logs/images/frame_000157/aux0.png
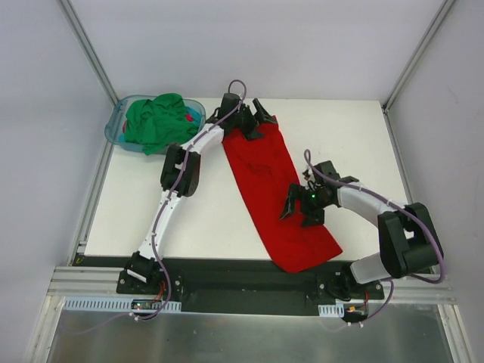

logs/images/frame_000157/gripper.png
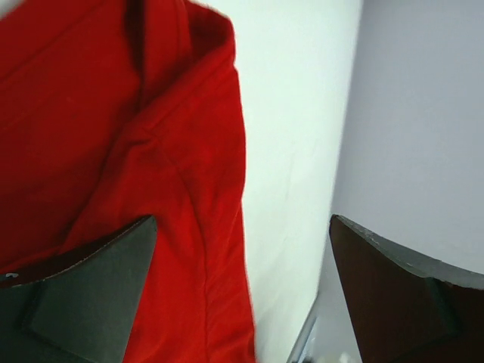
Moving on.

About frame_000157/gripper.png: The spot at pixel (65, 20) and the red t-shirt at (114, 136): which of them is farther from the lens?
red t-shirt at (114, 136)
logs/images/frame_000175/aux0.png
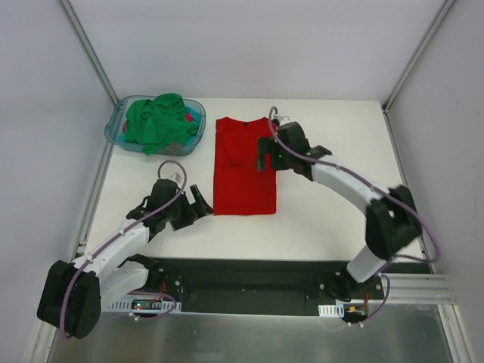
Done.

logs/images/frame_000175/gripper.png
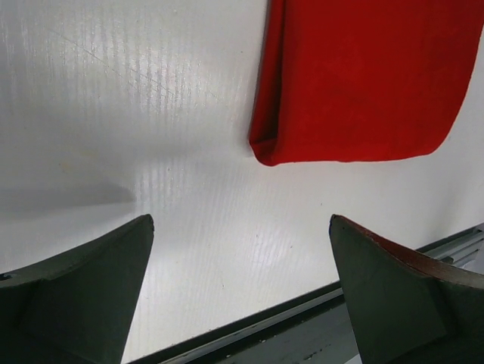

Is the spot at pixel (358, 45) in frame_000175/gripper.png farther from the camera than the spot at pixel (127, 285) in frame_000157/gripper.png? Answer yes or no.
yes
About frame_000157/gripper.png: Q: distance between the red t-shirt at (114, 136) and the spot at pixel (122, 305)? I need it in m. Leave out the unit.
0.070
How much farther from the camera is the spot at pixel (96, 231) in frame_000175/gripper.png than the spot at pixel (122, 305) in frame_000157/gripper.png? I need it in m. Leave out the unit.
0.039
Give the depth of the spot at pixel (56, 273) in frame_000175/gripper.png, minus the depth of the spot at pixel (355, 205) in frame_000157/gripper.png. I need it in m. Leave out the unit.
-0.601
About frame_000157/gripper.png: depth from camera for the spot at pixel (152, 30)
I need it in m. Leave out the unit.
0.131
